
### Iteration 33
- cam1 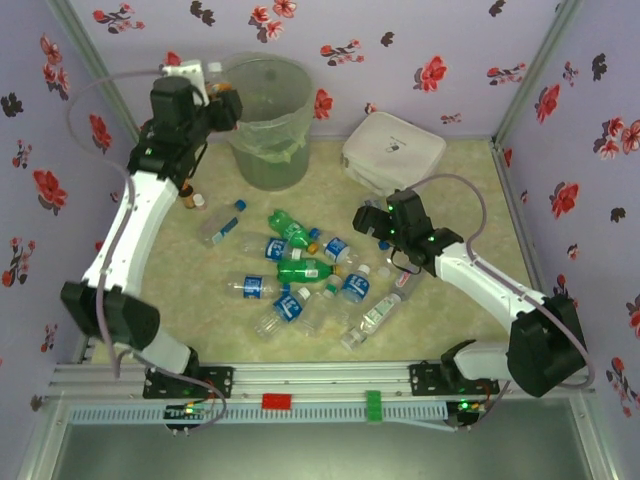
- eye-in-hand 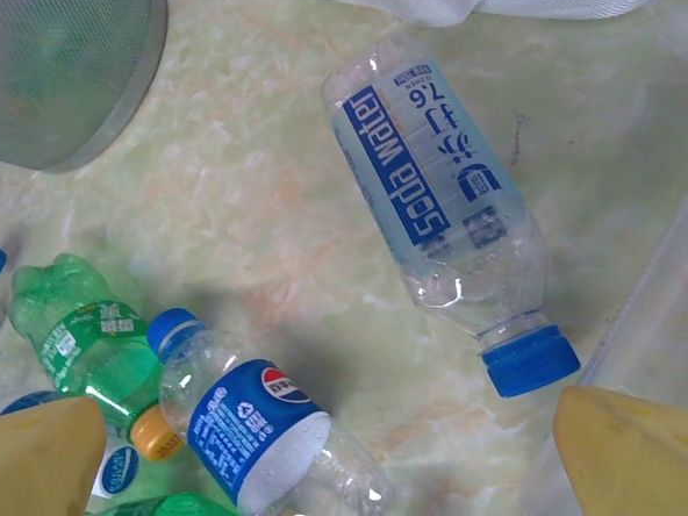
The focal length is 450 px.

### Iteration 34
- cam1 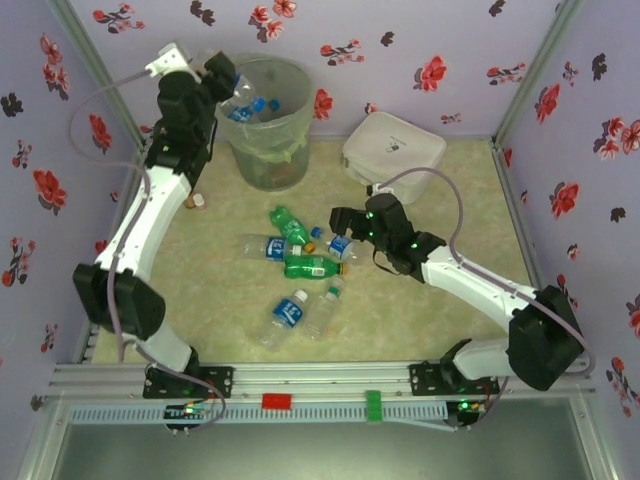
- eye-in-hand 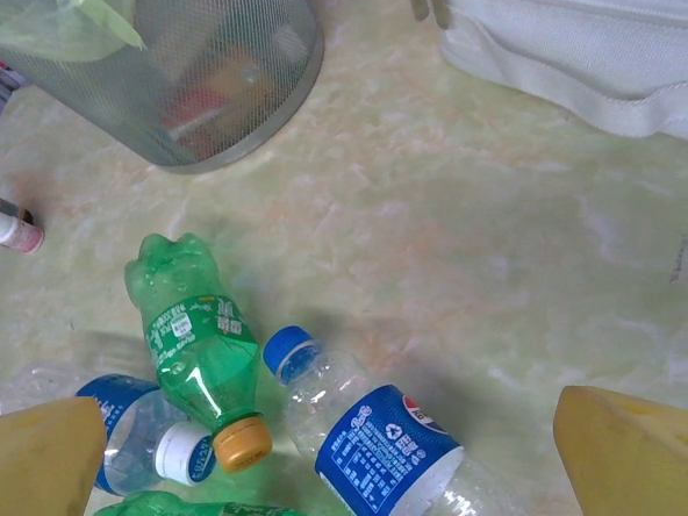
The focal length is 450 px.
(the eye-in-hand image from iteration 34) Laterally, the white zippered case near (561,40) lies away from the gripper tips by 0.126 m right.
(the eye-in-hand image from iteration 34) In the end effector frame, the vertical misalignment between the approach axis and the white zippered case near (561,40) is 0.068 m up.
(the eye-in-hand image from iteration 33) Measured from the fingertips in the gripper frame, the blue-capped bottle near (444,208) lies 0.046 m right, 0.009 m up and 0.094 m forward.
